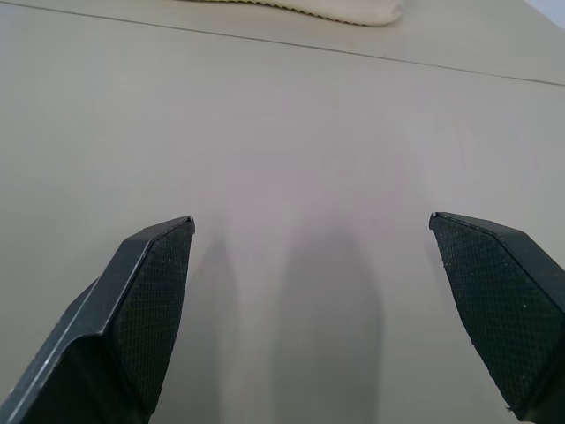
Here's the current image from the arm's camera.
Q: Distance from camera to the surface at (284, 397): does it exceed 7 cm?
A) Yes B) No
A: A
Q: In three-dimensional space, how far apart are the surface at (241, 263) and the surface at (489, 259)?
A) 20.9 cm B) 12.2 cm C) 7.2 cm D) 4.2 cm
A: C
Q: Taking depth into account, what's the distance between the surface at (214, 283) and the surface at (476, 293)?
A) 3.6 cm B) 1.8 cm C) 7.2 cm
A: C
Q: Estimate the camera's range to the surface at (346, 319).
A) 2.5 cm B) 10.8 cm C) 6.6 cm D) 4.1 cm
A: B
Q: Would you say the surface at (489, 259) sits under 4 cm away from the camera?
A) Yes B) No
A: B
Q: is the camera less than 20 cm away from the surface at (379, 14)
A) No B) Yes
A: A
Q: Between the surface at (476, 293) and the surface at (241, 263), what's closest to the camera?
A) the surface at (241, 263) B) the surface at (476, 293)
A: B
